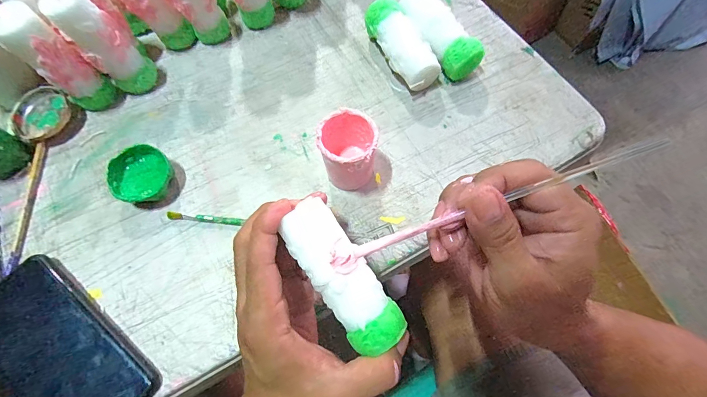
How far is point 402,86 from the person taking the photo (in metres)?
0.378

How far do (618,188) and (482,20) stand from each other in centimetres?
101.7

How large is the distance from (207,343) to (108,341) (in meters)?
0.077

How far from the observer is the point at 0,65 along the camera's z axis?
0.343m

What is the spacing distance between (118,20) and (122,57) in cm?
4.2

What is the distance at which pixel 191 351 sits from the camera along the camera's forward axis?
0.925 feet

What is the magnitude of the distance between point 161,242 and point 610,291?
0.862 meters

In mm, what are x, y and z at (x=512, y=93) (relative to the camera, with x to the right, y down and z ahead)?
(173, -114, 374)

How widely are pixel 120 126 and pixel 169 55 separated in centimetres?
10.6

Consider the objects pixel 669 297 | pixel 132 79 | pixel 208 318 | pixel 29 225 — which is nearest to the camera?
pixel 208 318

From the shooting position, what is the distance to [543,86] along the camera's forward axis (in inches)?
14.89

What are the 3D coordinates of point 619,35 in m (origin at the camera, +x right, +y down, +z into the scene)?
(0.999, -0.613, 1.292)

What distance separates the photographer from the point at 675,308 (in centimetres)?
104.5

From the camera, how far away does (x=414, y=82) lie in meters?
0.354

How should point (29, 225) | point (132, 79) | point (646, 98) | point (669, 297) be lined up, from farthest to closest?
point (646, 98), point (669, 297), point (132, 79), point (29, 225)

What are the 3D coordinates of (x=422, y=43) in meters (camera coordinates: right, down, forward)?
(0.073, -0.162, 0.361)

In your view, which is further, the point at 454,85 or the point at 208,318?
the point at 454,85

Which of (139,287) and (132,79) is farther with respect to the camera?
(132,79)

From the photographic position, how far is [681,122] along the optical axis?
123.1 centimetres

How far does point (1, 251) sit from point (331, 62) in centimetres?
36.8

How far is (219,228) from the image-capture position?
1.053 feet

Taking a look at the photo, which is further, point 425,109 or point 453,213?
point 425,109

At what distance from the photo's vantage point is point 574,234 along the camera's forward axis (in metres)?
0.191
